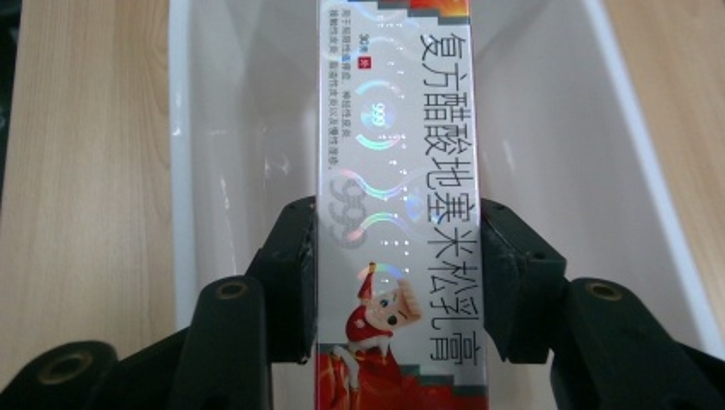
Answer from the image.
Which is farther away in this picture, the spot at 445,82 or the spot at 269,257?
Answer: the spot at 445,82
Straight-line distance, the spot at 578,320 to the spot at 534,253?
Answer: 15 mm
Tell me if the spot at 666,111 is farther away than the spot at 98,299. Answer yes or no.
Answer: yes
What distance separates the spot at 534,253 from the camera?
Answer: 76 mm
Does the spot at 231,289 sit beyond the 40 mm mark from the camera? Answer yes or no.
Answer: yes
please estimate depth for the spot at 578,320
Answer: 65 mm
